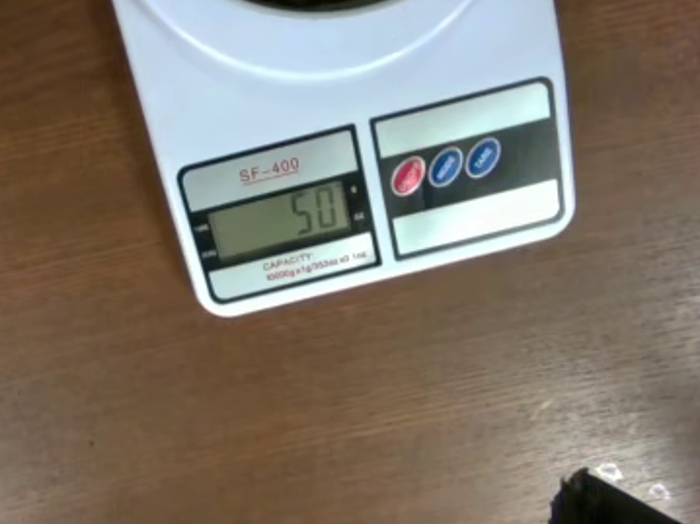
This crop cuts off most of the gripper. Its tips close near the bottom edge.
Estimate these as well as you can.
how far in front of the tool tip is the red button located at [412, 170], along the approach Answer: 16.2 cm forward.
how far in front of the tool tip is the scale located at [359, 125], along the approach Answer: 16.3 cm forward.
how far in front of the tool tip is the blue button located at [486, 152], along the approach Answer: 16.4 cm forward.
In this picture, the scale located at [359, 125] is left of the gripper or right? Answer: right
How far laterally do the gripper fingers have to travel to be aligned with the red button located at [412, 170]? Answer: Around 5.5 cm right.
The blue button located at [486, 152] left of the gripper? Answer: No.
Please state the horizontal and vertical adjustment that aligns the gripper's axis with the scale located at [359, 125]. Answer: Go 3.4 cm right and 2.0 cm up.
